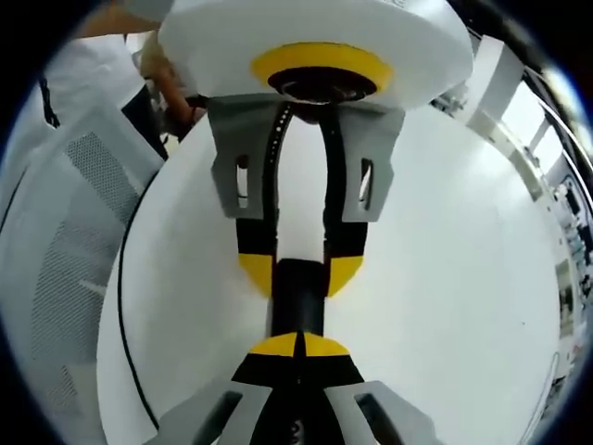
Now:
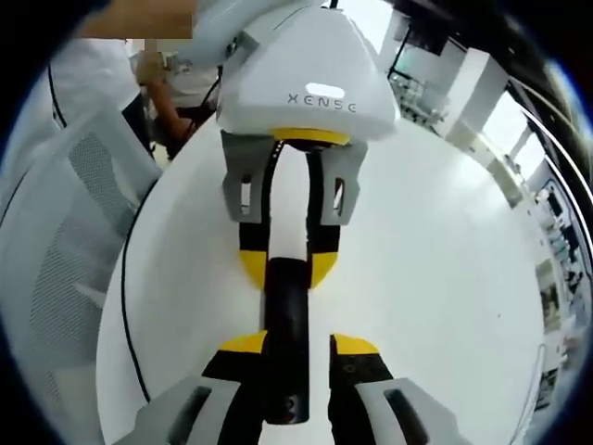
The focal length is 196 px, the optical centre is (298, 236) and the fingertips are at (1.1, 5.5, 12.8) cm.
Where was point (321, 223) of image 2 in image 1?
[342, 220]
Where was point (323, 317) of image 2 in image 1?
[342, 327]
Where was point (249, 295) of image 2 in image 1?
[255, 305]
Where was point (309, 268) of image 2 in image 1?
[327, 273]
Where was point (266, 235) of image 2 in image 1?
[272, 236]
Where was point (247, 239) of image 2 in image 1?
[247, 240]
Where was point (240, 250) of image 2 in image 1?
[239, 254]
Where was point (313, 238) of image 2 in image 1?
[333, 238]
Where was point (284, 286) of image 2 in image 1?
[296, 292]
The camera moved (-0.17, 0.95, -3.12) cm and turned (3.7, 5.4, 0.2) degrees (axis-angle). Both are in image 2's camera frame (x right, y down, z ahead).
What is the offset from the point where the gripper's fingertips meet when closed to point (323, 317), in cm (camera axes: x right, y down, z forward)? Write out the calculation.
Same point in image 1: (342, 327)
Lens distortion: too large to triangulate
Depth ≈ 17.4 cm
Right of the camera ≈ 2.4 cm
Down from the camera ≈ 7.7 cm
From the fingertips = (right, down, depth) - fingertips = (2.4, 7.7, 17.4) - (1.1, 5.5, 12.8) = (1.3, 2.2, 4.6) cm
Between the fingers? no
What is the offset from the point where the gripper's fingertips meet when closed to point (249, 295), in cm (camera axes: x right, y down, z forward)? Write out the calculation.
Same point in image 1: (255, 305)
Lens distortion: small
Without the rotation = (255, 305) rotated by (-3.7, -5.4, -0.2) degrees = (234, 322)
Disparity in y = 322 - 295 = 27 px
Pixels from centre = 322 - 236 = 86 px
Depth = (focal length · move down - pixels from centre · move ahead) / disparity = (196 · 0.95 - 86 · (-3.12)) / 27 = (186.2 - (-268.32)) / 27 = 454.52 / 27 = 16.8 cm
Right of the camera ≈ -4.4 cm
Down from the camera ≈ 5.4 cm
From the fingertips = (right, down, depth) - fingertips = (-4.4, 5.4, 16.8) - (1.1, 5.5, 12.8) = (-5.5, -0.1, 4.0) cm
Between the fingers? no
